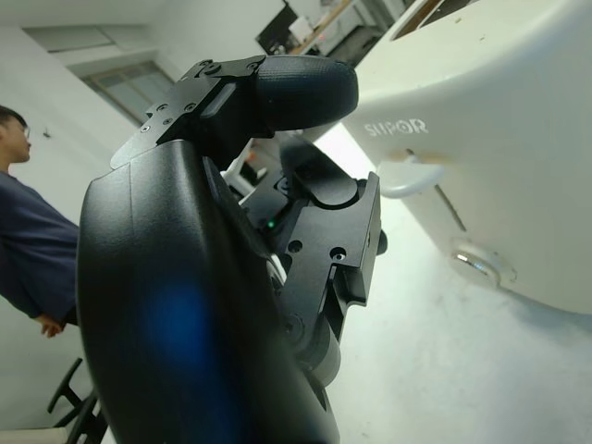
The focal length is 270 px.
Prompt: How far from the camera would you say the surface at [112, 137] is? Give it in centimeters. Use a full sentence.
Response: From where the picture was taken, the surface at [112, 137] is about 238.6 cm away.

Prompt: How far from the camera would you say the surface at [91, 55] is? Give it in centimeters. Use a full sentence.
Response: From where the picture was taken, the surface at [91, 55] is about 280.2 cm away.

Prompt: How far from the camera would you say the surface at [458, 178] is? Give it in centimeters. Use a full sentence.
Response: From where the picture was taken, the surface at [458, 178] is about 12.8 cm away.

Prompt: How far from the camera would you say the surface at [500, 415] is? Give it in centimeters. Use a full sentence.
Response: From where the picture was taken, the surface at [500, 415] is about 15.4 cm away.

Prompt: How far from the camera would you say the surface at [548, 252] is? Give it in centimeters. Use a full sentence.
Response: From where the picture was taken, the surface at [548, 252] is about 12.9 cm away.

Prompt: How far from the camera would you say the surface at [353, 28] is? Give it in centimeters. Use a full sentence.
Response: From where the picture was taken, the surface at [353, 28] is about 290.0 cm away.

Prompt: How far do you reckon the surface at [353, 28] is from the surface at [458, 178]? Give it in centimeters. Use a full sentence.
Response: The direct distance between the surface at [353, 28] and the surface at [458, 178] works out to 344.9 cm.

